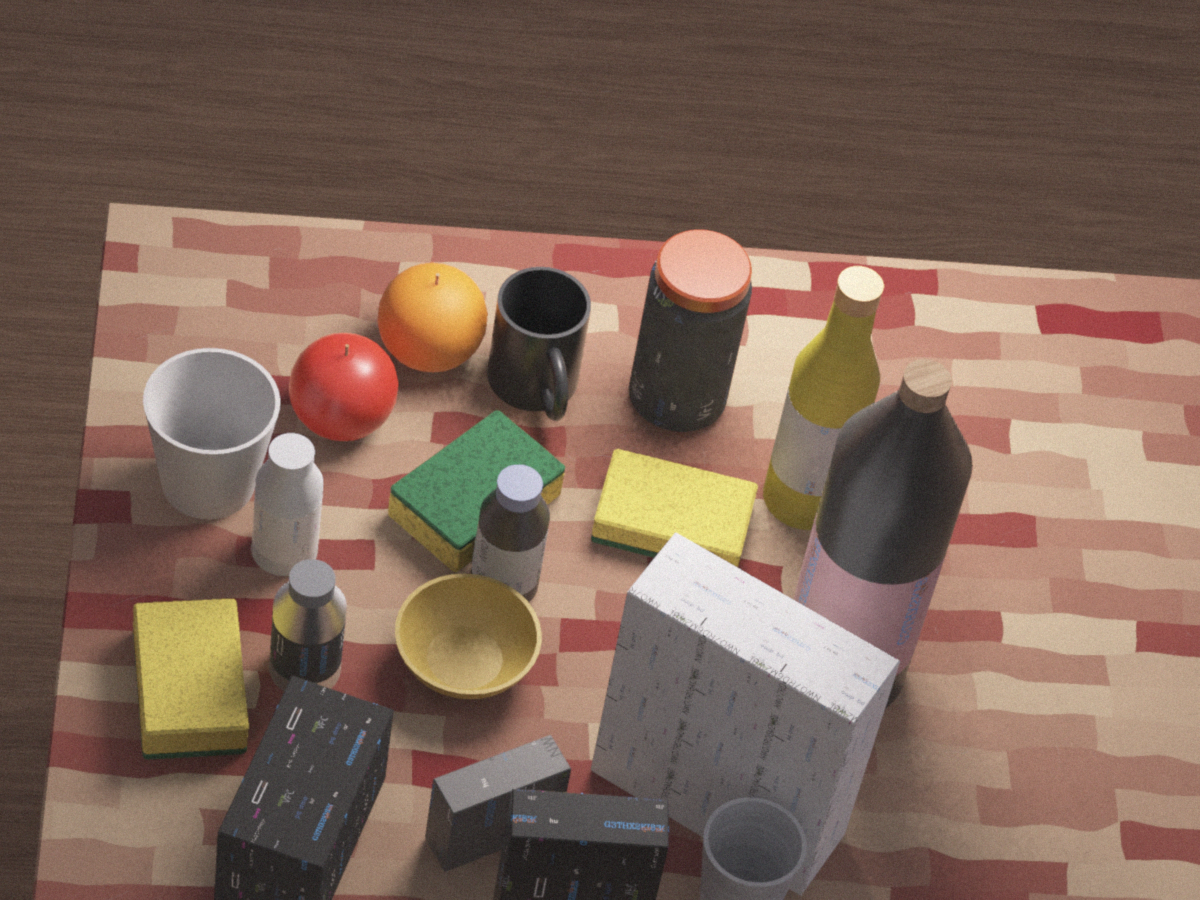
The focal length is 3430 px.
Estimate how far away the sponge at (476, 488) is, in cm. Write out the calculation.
Real span: about 11.2 cm
Endpoints: (413, 536), (538, 443)
Span in the image = sqrt((538 - 413)^2 + (536 - 443)^2) = 156 px
Distance from the camera = focal length * real span / span in the image = 3430 * 11.2 / 156 = 246.3 cm
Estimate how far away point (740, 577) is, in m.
2.137
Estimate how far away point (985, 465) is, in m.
2.479
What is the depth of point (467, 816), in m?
2.171
